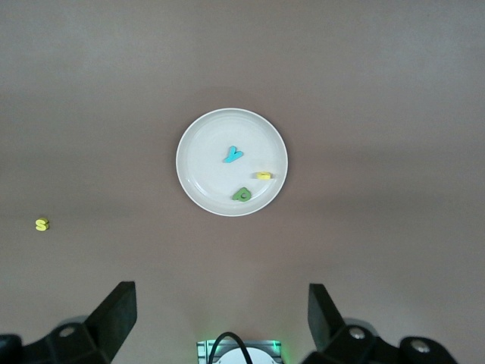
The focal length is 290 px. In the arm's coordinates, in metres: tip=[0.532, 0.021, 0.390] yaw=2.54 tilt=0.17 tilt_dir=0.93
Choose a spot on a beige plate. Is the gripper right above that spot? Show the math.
Beige plate: pixel (198, 171)
Where the gripper would land: (237, 155)
Gap right in the image ≈ -0.071 m
Gap up in the image ≈ -0.029 m
Image right, in the arm's axes = (cos(yaw), sin(yaw)) = (cos(2.54), sin(2.54)) = (-0.824, 0.566)
Image up, in the arm's axes = (-sin(yaw), cos(yaw)) = (-0.566, -0.824)
Move = gap right × image right + gap up × image up = -0.071 × (-0.824, 0.566) + (-0.029) × (-0.566, -0.824) = (0.075, -0.016) m
Goal = tip + move = (0.532, 0.021) + (0.075, -0.016) = (0.607, 0.005) m
Length of the move = √(0.075² + (-0.016)²) = 0.077 m
Lined up (within 0.02 m)? 0.077 ≥ 0.02, so no
